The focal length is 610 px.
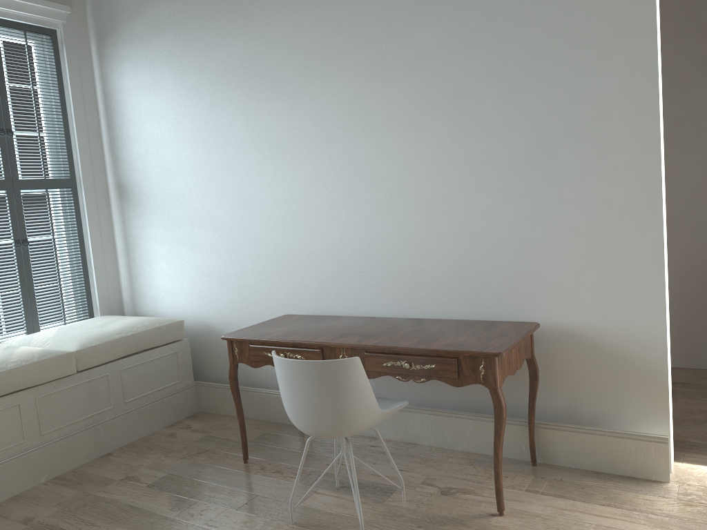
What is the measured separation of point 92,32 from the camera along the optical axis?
13.7 ft

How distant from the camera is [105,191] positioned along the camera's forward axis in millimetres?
4292

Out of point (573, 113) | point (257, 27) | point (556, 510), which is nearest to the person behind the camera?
point (556, 510)

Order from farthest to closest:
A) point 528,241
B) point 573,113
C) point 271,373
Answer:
1. point 271,373
2. point 528,241
3. point 573,113

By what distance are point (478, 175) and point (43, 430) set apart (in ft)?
8.20

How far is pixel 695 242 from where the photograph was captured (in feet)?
12.7

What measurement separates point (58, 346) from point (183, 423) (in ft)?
2.90

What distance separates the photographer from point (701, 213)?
3837mm

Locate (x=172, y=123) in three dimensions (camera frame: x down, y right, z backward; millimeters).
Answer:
(-900, -1149, -3883)

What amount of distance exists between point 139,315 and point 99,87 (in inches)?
62.9

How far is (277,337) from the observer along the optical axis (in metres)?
2.89

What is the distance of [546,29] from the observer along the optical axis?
2638 mm

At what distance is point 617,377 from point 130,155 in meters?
3.27

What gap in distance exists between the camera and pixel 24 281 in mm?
3777

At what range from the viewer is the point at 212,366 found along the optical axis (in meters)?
3.99

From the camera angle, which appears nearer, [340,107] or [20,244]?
[340,107]

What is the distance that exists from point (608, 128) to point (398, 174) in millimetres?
1007

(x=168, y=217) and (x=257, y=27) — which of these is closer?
(x=257, y=27)

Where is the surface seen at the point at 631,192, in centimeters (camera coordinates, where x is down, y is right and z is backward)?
(-30, 116, -255)

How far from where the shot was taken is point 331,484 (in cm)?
279

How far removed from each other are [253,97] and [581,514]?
2.68m

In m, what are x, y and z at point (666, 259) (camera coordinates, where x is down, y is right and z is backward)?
(-0.02, 1.32, -2.59)

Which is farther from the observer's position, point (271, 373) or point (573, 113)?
point (271, 373)
